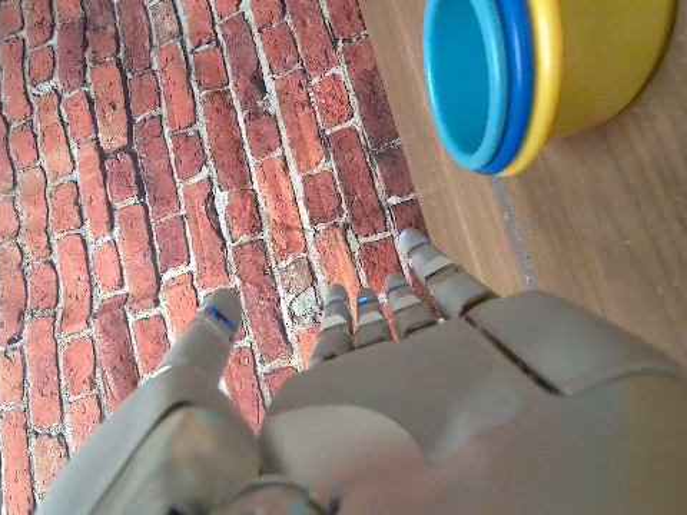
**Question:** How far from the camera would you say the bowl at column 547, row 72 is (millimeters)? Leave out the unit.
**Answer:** 104

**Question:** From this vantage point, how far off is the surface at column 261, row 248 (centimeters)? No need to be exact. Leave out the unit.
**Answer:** 55

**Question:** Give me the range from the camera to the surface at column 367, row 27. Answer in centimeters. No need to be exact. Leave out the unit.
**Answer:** 57

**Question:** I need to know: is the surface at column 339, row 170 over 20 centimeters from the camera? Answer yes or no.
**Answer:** Yes

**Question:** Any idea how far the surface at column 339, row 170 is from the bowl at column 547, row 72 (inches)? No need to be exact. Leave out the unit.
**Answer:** 18

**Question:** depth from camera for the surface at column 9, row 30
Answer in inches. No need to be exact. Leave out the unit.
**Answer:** 26

